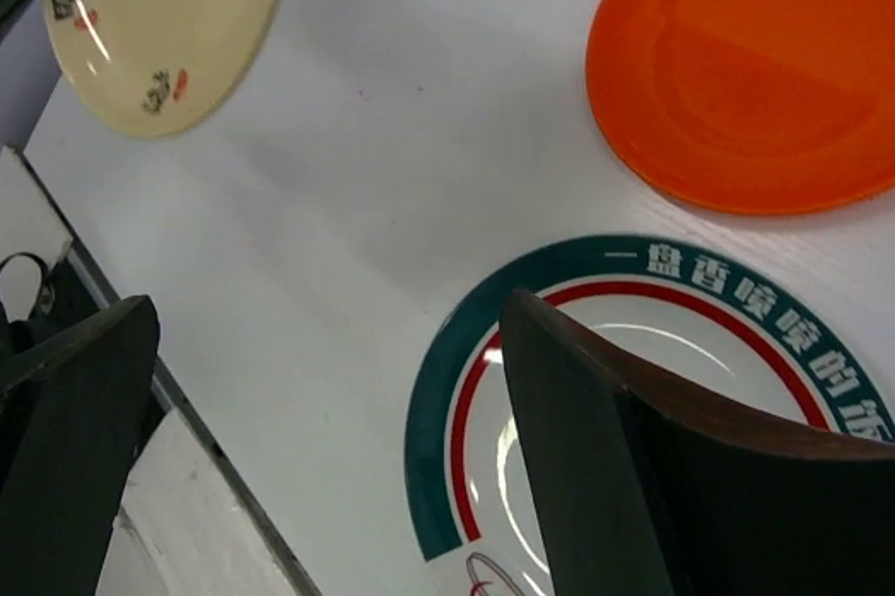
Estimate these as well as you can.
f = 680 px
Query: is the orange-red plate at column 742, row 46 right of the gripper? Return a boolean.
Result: True
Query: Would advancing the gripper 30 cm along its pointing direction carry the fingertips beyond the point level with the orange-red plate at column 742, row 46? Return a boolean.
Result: True
